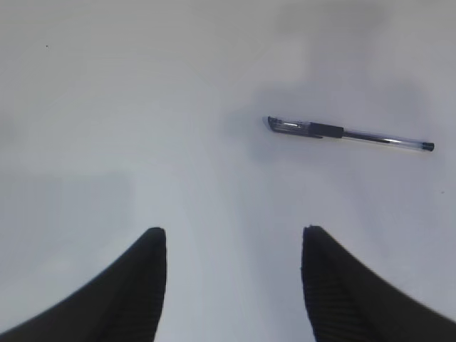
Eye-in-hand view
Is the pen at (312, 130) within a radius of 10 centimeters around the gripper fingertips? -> No.
